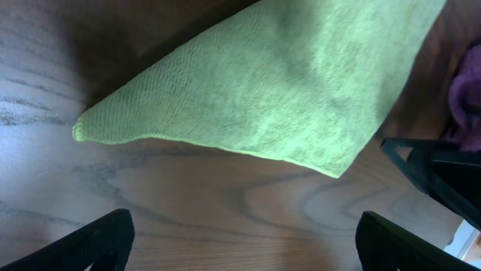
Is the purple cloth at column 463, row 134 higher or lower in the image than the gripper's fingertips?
higher
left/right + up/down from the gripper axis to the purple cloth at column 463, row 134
right by 0.339 m, then down by 0.089 m
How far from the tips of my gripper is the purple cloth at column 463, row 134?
approx. 0.438 m
